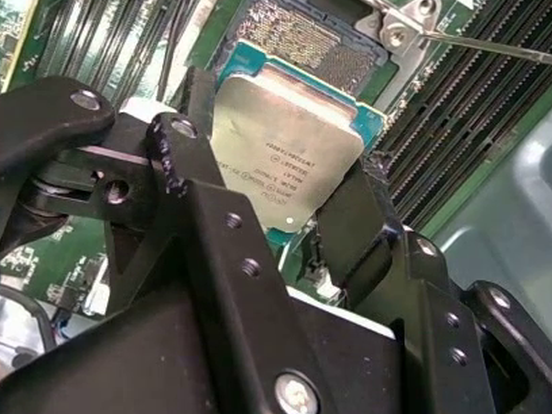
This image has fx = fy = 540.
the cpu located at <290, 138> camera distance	14.5 centimeters
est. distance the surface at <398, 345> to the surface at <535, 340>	3.3 centimeters
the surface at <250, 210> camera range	9.3 centimeters
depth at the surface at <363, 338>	9.2 centimeters
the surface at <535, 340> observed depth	11.0 centimeters
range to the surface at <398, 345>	9.6 centimeters
